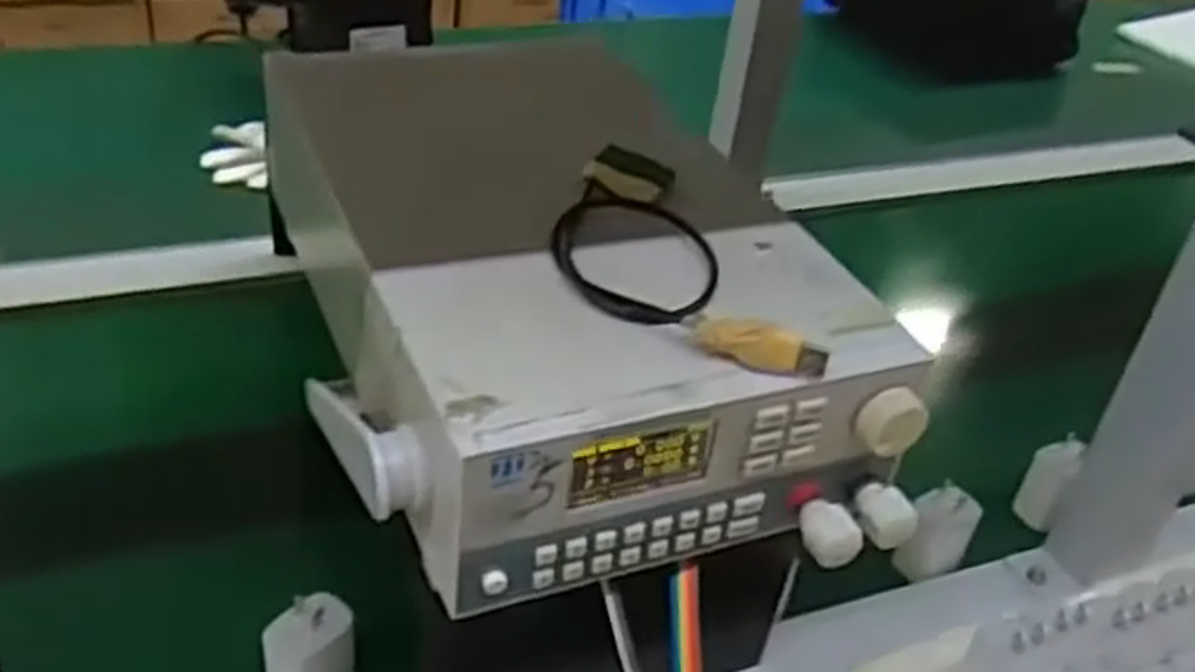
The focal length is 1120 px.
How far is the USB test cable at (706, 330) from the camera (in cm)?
50.2
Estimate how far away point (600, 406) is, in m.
0.522
